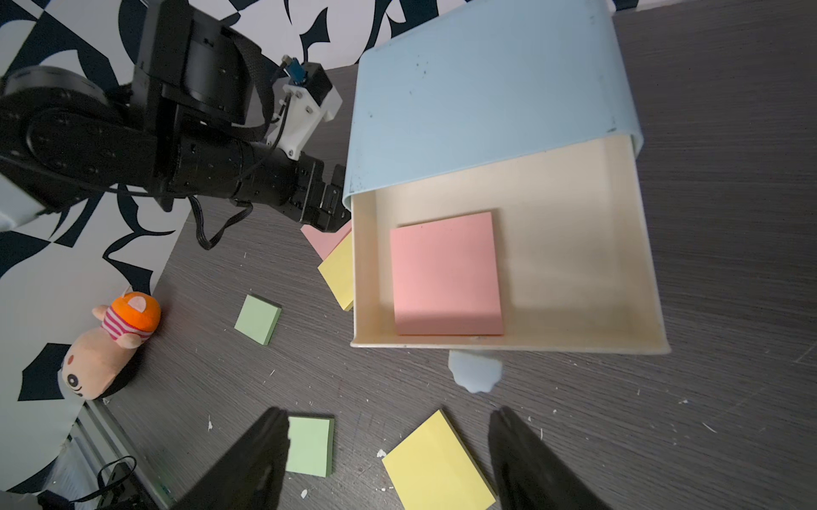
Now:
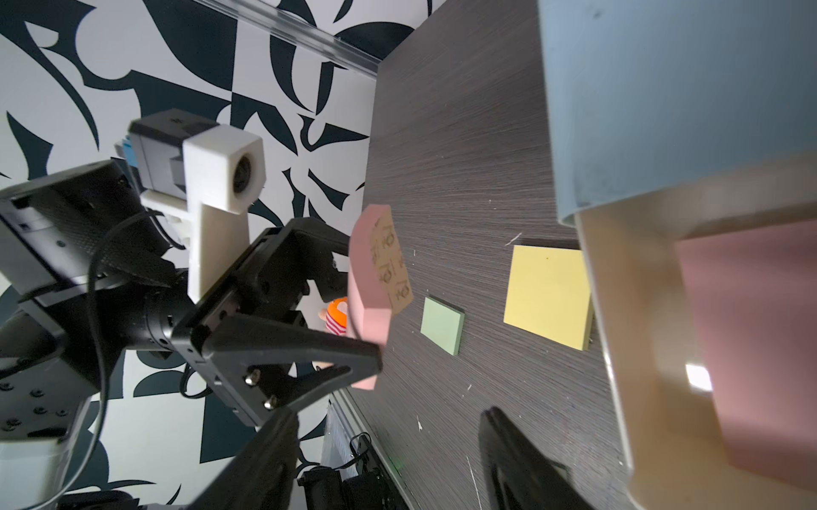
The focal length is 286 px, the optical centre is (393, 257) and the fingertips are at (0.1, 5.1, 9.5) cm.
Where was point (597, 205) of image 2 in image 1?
[357, 192]
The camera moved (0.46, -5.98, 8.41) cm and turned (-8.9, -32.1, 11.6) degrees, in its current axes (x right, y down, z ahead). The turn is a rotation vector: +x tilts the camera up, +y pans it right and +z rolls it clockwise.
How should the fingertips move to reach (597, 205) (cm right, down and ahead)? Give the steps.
In image 1: (357, 192)
Lens distortion: small
Without the rotation = (357, 192) rotated by (8.9, 32.1, -11.6) degrees = (507, 127)
Shift in x = 507 - 597 = -90 px
Pixels from centre = 507 - 393 = 114 px
Depth = (focal length * move right - pixels from centre * move ahead) / shift = (286 * 0.46 - 114 * 8.41) / (-90) = (131.56 - 958.74) / (-90) = -827.18 / (-90) = 9.2 cm
Right of the camera = (x - centre x) * depth / focal length = (597 - 393) * 9.2 / 286 = 6.6 cm
Down from the camera = (y - centre y) * depth / focal length = (205 - 257) * 9.2 / 286 = -1.7 cm
From the fingertips = (right, down, depth) - fingertips = (6.6, -1.7, 9.2) - (0.1, 5.1, 9.5) = (6.5, -6.8, -0.3) cm
Is that point where the fingertips would close? no
